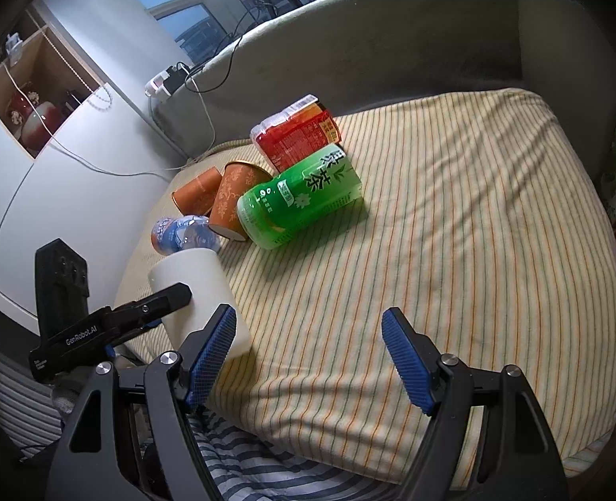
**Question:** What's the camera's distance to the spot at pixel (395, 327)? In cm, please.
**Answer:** About 9.9 centimetres

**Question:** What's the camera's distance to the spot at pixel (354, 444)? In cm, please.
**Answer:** About 13.0 centimetres

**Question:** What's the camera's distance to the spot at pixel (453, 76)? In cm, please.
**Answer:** About 26.3 centimetres

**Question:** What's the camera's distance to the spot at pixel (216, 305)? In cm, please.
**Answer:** About 18.0 centimetres

